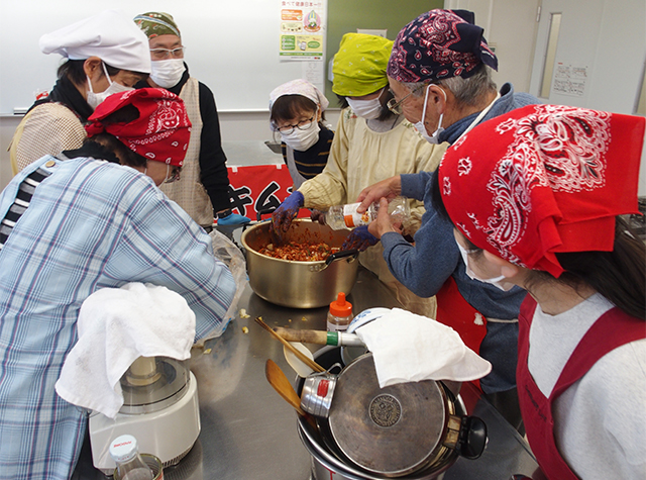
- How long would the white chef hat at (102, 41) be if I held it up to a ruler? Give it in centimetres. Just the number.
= 29.1
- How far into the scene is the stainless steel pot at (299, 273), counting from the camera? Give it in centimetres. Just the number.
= 147.2
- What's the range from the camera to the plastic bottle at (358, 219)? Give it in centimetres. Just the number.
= 170.0
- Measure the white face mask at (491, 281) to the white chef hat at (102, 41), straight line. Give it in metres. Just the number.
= 1.210
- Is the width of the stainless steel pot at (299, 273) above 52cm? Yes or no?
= No.
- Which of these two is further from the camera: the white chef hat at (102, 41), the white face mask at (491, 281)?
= white chef hat
